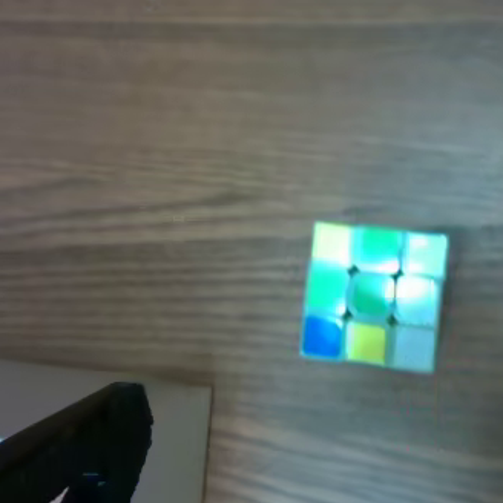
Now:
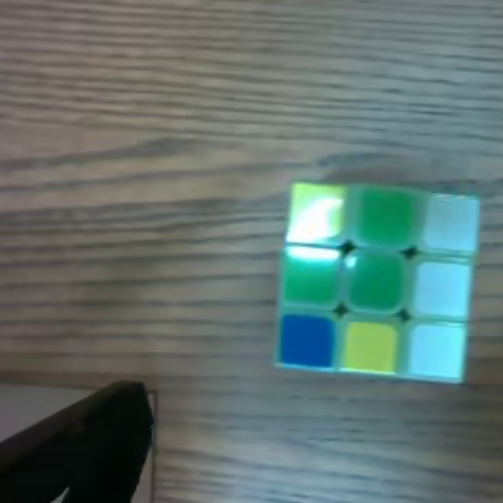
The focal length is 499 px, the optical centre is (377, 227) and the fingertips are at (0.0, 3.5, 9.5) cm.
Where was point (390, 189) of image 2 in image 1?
[386, 229]
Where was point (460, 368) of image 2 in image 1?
[431, 362]
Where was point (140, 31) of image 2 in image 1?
[220, 116]
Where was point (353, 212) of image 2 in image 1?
[357, 245]
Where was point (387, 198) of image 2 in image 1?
[381, 235]
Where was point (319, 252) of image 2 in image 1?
[333, 273]
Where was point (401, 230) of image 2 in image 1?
[391, 260]
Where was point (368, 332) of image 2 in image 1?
[366, 332]
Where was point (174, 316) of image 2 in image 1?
[231, 326]
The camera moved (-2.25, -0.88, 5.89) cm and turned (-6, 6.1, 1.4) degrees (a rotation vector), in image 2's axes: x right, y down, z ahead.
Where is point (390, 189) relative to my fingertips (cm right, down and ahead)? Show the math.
Same point in image 1: (386, 229)
Lens distortion: small
Corrected for the turn = (386, 229) rotated by (6, -6.1, -1.4) degrees = (332, 177)
Shift in x = 332 - 390 = -58 px
Pixels from centre = 332 - 377 = -45 px
Depth = (focal length × move right - pixels from centre × move ahead) / shift = (499 × (-2.25) - (-45) × 5.89) / (-58) = (-1122.75 - (-265.05)) / (-58) = -857.7 / (-58) = 14.8 cm
Right of the camera = (x - centre x) × depth / focal length = (390 - 377) × 14.8 / 499 = 0.4 cm
Down from the camera = (y - centre y) × depth / focal length = (189 - 227) × 14.8 / 499 = -1.1 cm
From the fingertips = (right, down, depth) - fingertips = (0.4, -1.1, 14.8) - (0.0, 3.5, 9.5) = (0.4, -4.6, 5.3) cm
Between the fingers? no
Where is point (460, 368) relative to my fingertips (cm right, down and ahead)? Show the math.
Same point in image 1: (431, 362)
Lens distortion: small
Corrected for the turn = (431, 362) rotated by (6, -6.1, -1.4) degrees = (380, 306)
Shift in x = 380 - 460 = -80 px
Pixels from centre = 380 - 377 = 3 px
Depth = (focal length × move right - pixels from centre × move ahead) / shift = (499 × (-2.25) - 3 × 5.89) / (-80) = (-1122.75 - 17.67) / (-80) = -1140.42 / (-80) = 14.3 cm
Right of the camera = (x - centre x) × depth / focal length = (460 - 377) × 14.3 / 499 = 2.4 cm
Down from the camera = (y - centre y) × depth / focal length = (368 - 227) × 14.3 / 499 = 4.0 cm
From the fingertips = (right, down, depth) - fingertips = (2.4, 4.0, 14.3) - (0.0, 3.5, 9.5) = (2.4, 0.5, 4.8) cm
Between the fingers? no
